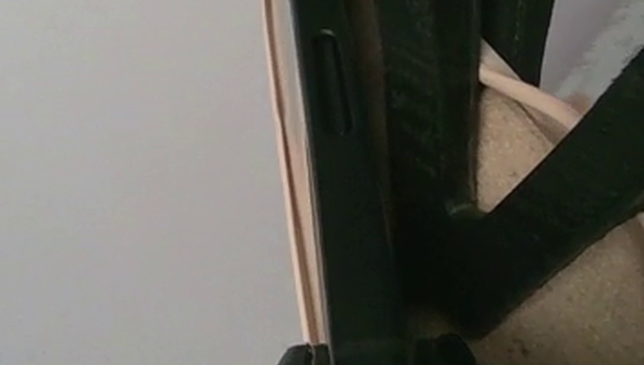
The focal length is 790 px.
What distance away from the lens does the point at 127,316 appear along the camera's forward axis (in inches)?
18.83

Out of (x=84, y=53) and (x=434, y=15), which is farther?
(x=84, y=53)

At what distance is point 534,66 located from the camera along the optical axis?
4.45 inches

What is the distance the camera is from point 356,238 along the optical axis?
90 millimetres

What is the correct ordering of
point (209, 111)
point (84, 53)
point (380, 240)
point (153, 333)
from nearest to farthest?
point (380, 240)
point (84, 53)
point (209, 111)
point (153, 333)

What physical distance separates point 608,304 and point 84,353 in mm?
430

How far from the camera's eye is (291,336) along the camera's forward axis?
0.513 m

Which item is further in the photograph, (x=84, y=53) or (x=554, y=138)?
(x=84, y=53)

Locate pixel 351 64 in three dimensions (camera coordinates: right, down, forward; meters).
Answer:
(0.004, -0.016, 0.103)

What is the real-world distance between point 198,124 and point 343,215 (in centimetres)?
36.5

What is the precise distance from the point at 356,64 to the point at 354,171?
0.70 inches

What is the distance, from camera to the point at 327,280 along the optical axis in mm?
87

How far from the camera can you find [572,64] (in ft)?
1.629

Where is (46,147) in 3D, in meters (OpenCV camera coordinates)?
(-0.148, -0.019, 0.430)

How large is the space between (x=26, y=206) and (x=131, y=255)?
6.4cm

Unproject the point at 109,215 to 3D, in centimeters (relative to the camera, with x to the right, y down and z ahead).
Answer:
(-11.9, 1.7, 45.3)

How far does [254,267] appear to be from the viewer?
487 millimetres

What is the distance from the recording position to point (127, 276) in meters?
0.469

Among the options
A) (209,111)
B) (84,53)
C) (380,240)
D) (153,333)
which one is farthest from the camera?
(153,333)

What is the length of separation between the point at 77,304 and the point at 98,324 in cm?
1.8

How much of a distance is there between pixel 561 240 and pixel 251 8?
1.197 feet

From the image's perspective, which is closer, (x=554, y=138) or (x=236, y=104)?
(x=554, y=138)

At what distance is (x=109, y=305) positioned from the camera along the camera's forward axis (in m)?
0.473
